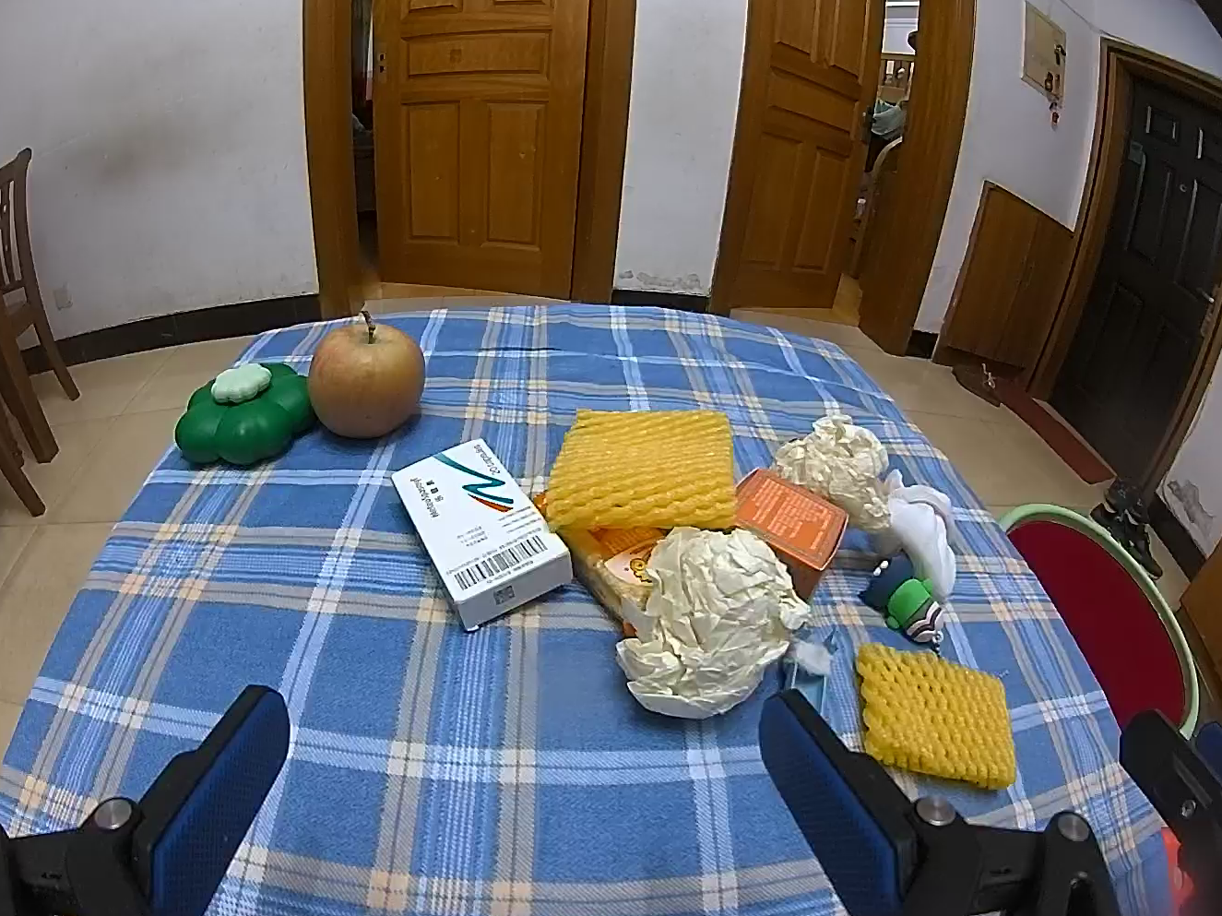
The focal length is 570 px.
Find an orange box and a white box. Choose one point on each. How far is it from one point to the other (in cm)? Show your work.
Orange box: at (788, 516), depth: about 21.4 cm
White box: at (495, 553), depth: about 22.3 cm
Difference across the image: about 12.0 cm
Depth difference = 22.3 - 21.4 = 0.9 cm
Total distance = sqrt(difference across the image^2 + depth difference^2) = sqrt(12.0^2 + 0.9^2) = 12.0 cm
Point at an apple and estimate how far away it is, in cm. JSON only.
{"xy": [367, 374], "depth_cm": 28.5}
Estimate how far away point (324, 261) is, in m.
1.65
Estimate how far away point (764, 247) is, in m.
1.96
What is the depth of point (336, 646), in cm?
21.2
